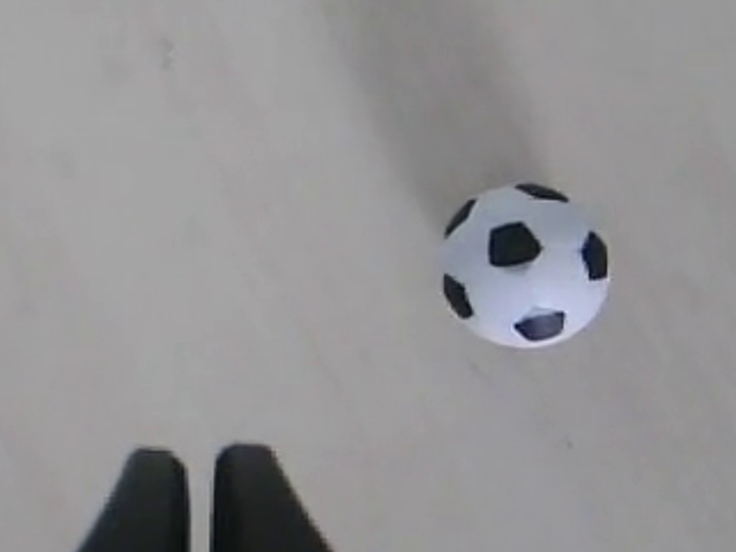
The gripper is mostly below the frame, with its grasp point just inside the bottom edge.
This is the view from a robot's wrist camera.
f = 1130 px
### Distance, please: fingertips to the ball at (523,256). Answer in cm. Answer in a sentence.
Distance from the claw tips to the ball at (523,256) is estimated at 12.5 cm.

